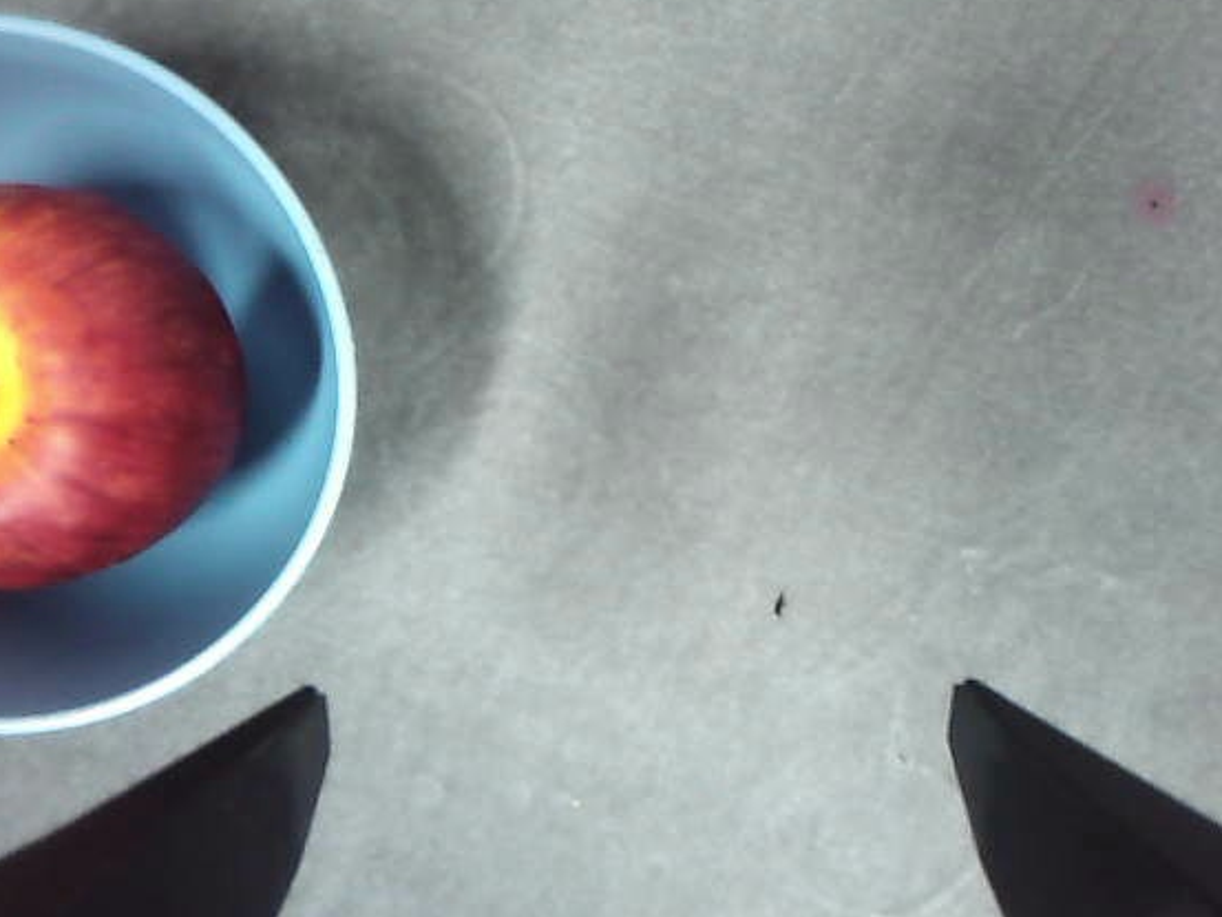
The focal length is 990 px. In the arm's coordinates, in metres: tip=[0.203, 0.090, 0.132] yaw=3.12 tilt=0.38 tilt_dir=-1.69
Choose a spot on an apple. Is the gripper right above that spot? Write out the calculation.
Apple: at (80, 352)
Spot straight below the gripper: (623, 604)
Error right in the image ≈ -0.089 m
Error up in the image ≈ 0.049 m
Image right, in the arm's axes = (cos(yaw), sin(yaw)) = (cos(3.12), sin(3.12)) = (-1.000, 0.022)
Image up, in the arm's axes = (-sin(yaw), cos(yaw)) = (-0.022, -1.000)
Move = error right × image right + error up × image up = -0.089 × (-1.000, 0.022) + 0.049 × (-0.022, -1.000) = (0.088, -0.051) m
Goal = tip + move = (0.203, 0.090) + (0.088, -0.051) = (0.291, 0.039) m
Length of the move = √(0.088² + (-0.051)²) = 0.102 m
Lined up (within 0.02 m)? 0.102 ≥ 0.02, so no
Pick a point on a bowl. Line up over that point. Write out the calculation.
Bowl: at (40, 102)
Spot straight below the gripper: (623, 604)
Error right in the image ≈ -0.112 m
Error up in the image ≈ 0.100 m
Image right, in the arm's axes = (cos(yaw), sin(yaw)) = (cos(3.12), sin(3.12)) = (-1.000, 0.022)
Image up, in the arm's axes = (-sin(yaw), cos(yaw)) = (-0.022, -1.000)
Move = error right × image right + error up × image up = -0.112 × (-1.000, 0.022) + 0.100 × (-0.022, -1.000) = (0.110, -0.102) m
Goal = tip + move = (0.203, 0.090) + (0.110, -0.102) = (0.313, -0.012) m
Length of the move = √(0.110² + (-0.102)²) = 0.150 m
Lined up to begin with (within 0.02 m)? 0.150 ≥ 0.02, so no
